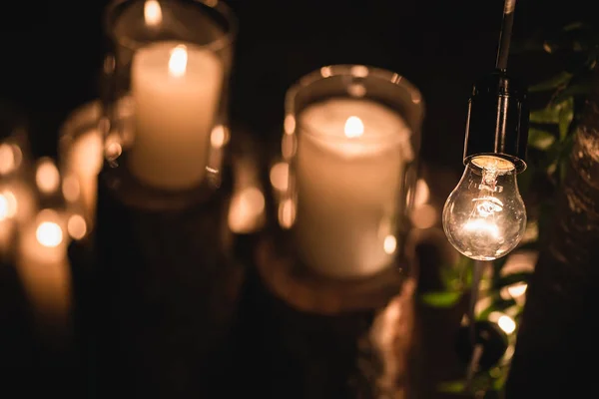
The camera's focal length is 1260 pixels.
| the black bulb socket at x=498, y=120 depth estimate | 0.85 m |
| estimated depth of the light bulb at x=485, y=209 | 0.91 m |
| real distance the glass candle holder at x=350, y=169 to the light bulb at x=485, y=209 | 0.23 m |
| point x=41, y=237 vs point x=122, y=199 closest | point x=122, y=199 |
| straight-line distance the black bulb socket at x=498, y=120 to point x=441, y=178 | 0.68 m |
